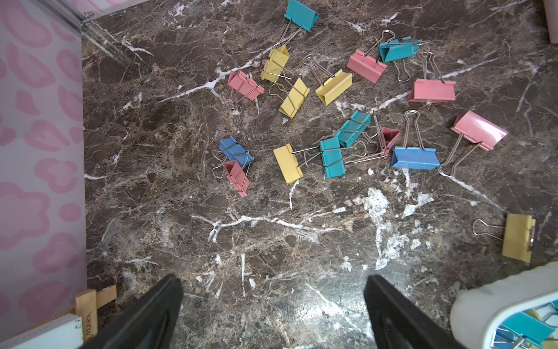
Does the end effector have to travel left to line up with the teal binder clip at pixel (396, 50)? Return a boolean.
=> false
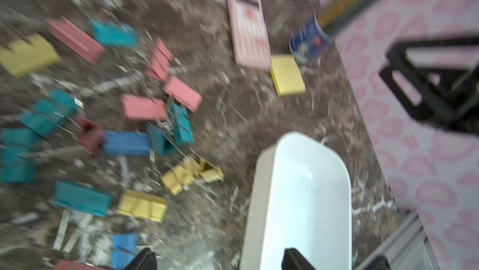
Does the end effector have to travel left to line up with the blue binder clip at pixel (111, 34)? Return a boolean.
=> true
